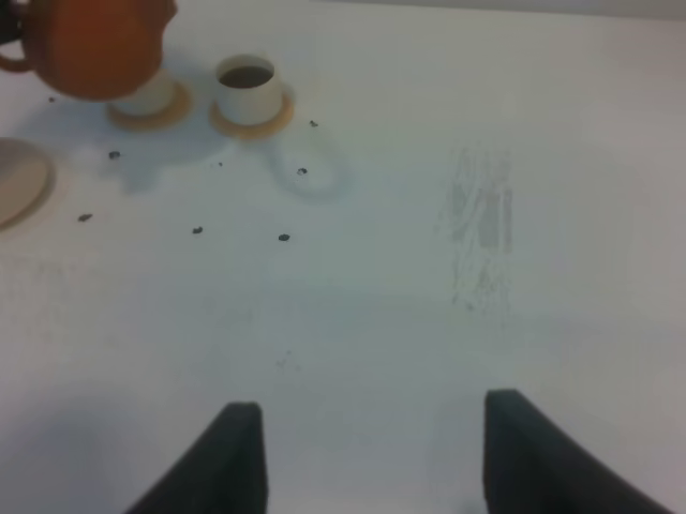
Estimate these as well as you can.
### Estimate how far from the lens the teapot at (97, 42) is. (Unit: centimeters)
39.3 centimeters

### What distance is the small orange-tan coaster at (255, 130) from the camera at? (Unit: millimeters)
546 millimeters

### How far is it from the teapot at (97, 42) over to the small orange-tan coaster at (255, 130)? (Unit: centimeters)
17.2 centimeters

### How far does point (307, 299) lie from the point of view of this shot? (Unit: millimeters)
437 millimeters

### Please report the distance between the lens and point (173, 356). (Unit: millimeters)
411 millimeters

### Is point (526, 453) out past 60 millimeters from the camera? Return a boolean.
True

